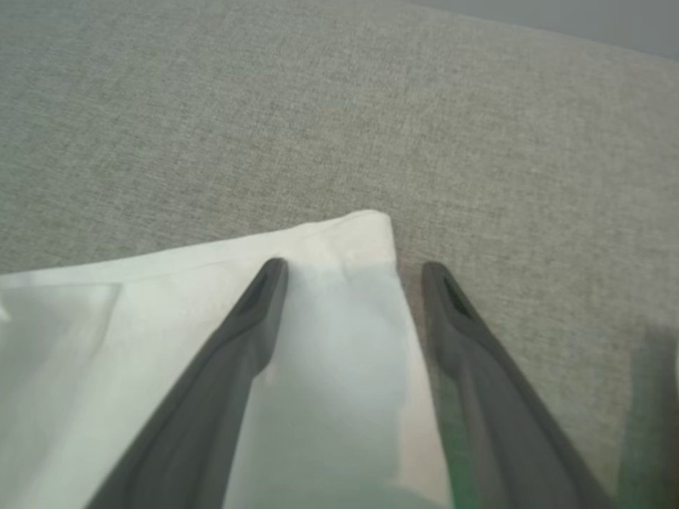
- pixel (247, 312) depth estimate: 8.4 cm
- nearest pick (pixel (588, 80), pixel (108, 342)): pixel (108, 342)
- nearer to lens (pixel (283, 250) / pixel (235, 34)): pixel (283, 250)
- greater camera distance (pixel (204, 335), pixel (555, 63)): pixel (555, 63)
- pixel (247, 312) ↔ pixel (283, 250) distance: 2.5 cm
